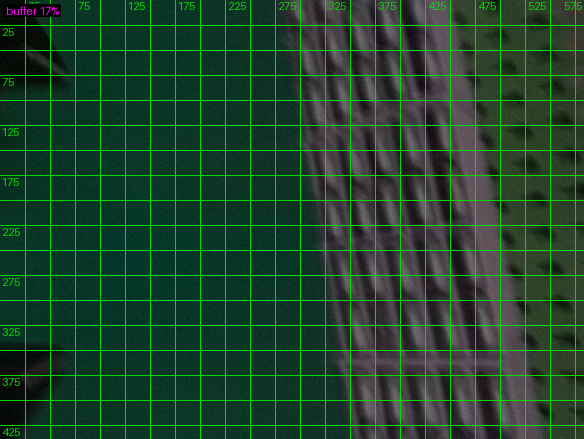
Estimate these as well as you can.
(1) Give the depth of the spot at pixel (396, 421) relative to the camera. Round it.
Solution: about 23 inches
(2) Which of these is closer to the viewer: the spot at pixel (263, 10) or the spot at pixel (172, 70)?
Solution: the spot at pixel (172, 70)
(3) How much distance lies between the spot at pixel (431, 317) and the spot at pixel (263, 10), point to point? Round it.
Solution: about 20 inches
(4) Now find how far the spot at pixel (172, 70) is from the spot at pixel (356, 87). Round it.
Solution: about 11 inches
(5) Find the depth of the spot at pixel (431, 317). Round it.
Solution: about 22 inches
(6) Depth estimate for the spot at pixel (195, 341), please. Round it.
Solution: about 17 inches
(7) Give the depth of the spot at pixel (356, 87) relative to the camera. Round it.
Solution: about 24 inches
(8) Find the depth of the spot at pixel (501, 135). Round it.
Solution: about 26 inches
